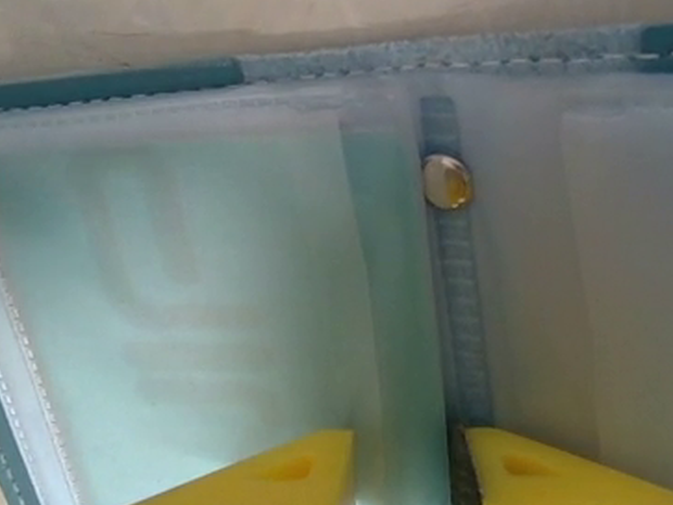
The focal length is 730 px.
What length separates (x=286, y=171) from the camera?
0.084 meters

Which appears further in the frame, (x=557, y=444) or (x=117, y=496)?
(x=117, y=496)

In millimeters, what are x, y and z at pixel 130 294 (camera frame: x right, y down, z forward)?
(-27, 5, 98)

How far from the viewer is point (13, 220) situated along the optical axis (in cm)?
10.2

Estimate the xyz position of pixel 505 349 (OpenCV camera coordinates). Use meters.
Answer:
(0.020, 0.011, 0.084)

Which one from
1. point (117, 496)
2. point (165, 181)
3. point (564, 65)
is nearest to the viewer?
point (564, 65)

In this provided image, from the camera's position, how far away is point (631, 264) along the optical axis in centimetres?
7.4

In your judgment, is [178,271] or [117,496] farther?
[117,496]

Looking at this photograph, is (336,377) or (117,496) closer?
(336,377)

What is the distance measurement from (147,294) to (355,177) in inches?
1.32

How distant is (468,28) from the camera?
0.073m

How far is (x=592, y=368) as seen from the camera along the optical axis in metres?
0.080

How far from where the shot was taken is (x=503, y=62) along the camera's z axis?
0.072 meters

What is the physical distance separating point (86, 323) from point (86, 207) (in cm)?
1.7

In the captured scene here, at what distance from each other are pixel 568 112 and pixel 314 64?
28 mm

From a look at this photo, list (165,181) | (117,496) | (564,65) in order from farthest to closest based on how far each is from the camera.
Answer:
(117,496), (165,181), (564,65)

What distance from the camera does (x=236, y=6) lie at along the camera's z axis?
0.082 meters

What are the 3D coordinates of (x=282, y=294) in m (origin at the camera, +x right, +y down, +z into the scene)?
(-0.006, 0.005, 0.089)

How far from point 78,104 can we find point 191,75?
0.057ft

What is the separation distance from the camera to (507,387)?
8.6 cm

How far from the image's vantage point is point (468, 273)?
0.081 meters

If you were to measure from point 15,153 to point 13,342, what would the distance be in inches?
1.15

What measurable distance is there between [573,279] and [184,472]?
0.203ft
